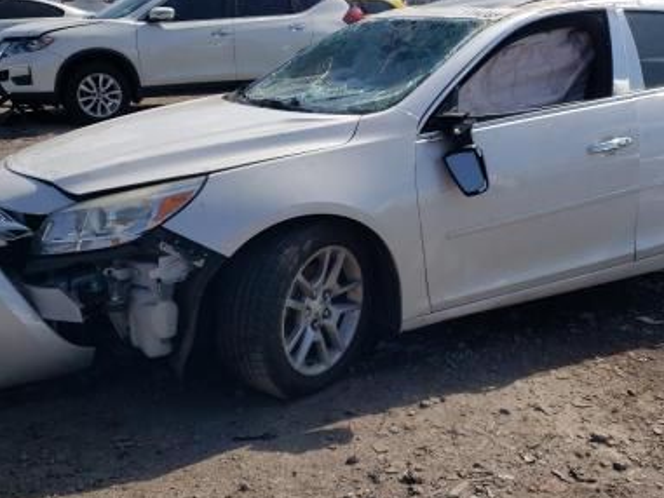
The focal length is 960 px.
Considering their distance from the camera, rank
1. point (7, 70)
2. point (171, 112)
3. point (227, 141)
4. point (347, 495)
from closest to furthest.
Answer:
1. point (347, 495)
2. point (227, 141)
3. point (171, 112)
4. point (7, 70)

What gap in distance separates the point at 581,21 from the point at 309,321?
208 centimetres

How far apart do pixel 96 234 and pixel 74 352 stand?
0.49 metres

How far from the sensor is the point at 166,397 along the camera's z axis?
13.4ft

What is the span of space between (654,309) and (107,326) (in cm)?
291

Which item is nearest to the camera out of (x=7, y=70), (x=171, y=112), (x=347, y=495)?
(x=347, y=495)

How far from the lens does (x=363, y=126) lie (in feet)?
13.2

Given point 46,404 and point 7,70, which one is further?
point 7,70

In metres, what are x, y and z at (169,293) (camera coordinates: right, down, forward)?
(-0.61, 0.17, 3.67)

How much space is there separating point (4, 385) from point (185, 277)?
85 cm

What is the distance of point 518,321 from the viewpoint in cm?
492

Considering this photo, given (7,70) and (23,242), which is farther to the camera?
(7,70)

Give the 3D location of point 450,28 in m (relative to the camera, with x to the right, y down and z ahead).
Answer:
(0.57, -1.06, 4.55)

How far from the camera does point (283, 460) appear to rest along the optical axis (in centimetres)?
353

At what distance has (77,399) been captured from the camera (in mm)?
4093

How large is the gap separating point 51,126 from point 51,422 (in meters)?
8.89

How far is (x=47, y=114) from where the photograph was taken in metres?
12.9

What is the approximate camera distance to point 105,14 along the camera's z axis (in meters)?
12.3

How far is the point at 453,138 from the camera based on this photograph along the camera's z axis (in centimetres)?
410

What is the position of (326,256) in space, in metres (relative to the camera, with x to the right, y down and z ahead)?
(-0.02, 0.03, 3.92)

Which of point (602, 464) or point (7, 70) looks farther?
point (7, 70)

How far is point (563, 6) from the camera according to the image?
4640mm

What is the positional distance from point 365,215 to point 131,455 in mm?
1286
